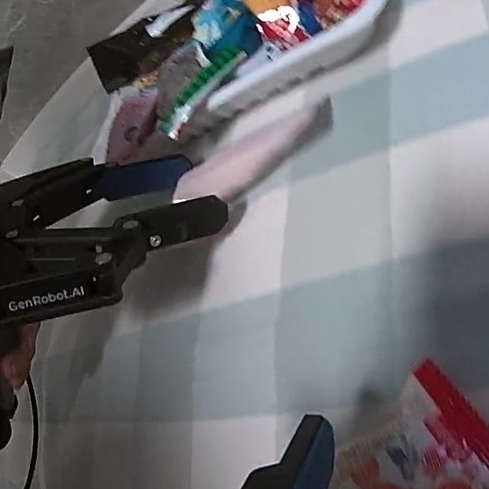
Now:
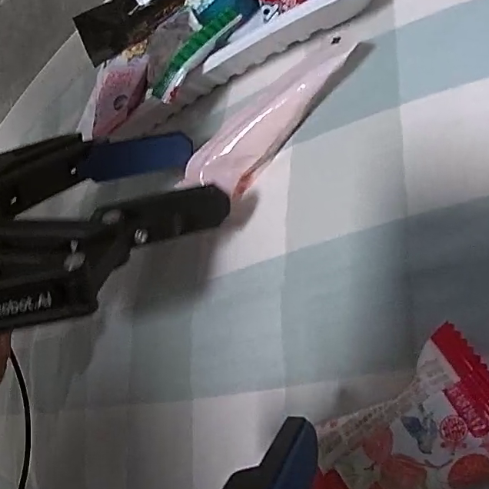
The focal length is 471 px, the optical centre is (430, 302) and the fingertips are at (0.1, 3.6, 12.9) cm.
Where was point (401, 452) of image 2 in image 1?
[387, 480]
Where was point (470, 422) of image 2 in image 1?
[450, 451]
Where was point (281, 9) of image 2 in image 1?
[283, 47]
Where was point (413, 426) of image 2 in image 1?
[397, 456]
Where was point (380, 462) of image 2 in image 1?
out of view
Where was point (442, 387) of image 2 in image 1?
[423, 419]
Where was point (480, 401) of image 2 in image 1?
[460, 431]
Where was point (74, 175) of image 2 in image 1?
[89, 195]
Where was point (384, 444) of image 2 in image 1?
[371, 473]
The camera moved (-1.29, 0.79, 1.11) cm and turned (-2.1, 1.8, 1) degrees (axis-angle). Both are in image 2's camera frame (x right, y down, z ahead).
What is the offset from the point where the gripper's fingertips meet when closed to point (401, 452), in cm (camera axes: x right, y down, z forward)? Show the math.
Same point in image 1: (387, 480)
Lens distortion: too large to triangulate
Estimated depth: about 13.7 cm
Right of the camera = (x - centre x) * depth / focal length = (401 - 430) * 13.7 / 471 = -0.8 cm
Down from the camera = (y - centre y) * depth / focal length = (452 - 302) * 13.7 / 471 = 4.4 cm
From the fingertips = (right, down, depth) - fingertips = (-0.8, 4.4, 13.7) - (0.1, 3.6, 12.9) = (-0.9, 0.8, 0.8) cm
Between the fingers? maybe
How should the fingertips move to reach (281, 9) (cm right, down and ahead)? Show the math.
Same point in image 1: (283, 47)
Lens distortion: too large to triangulate
Estimated depth: about 21.9 cm
Right of the camera: about -8.4 cm
Down from the camera: about -16.6 cm
From the fingertips = (right, down, depth) - fingertips = (-8.4, -16.6, 21.9) - (0.1, 3.6, 12.9) = (-8.5, -20.2, 9.0) cm
Between the fingers? no
